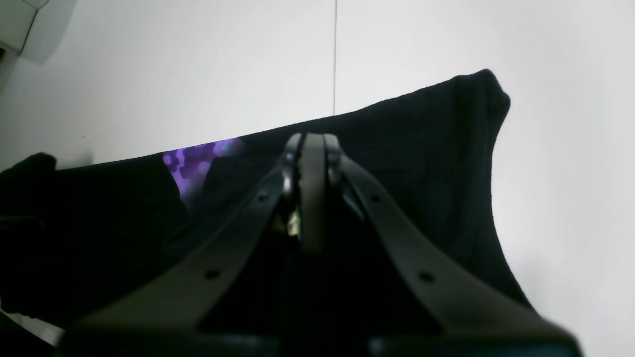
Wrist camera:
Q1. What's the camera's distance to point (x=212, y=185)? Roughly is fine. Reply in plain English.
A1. Point (x=212, y=185) sits 10 in from the camera.

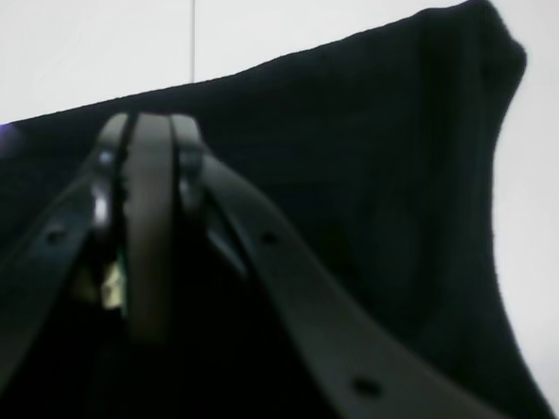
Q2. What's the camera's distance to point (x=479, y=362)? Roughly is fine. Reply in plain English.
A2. Point (x=479, y=362) sits 7 in from the camera.

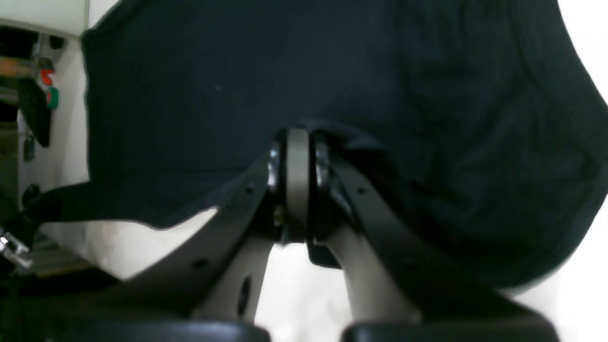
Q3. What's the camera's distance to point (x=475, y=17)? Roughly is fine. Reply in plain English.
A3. Point (x=475, y=17) sits 6 in from the camera.

